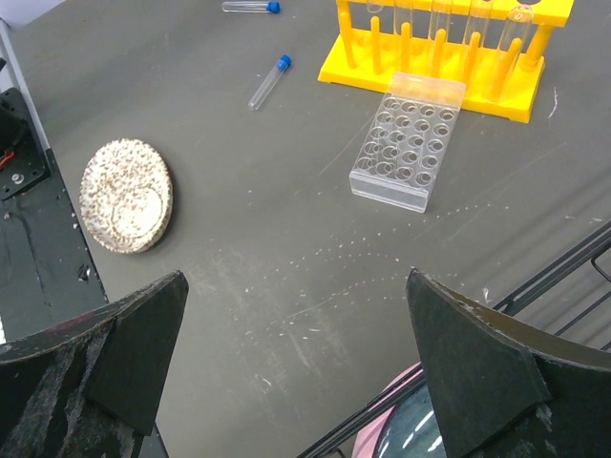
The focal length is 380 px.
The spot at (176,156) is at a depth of 0.457 metres.
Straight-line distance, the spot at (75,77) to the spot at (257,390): 0.530 metres.
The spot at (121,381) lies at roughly 0.097 metres from the camera.
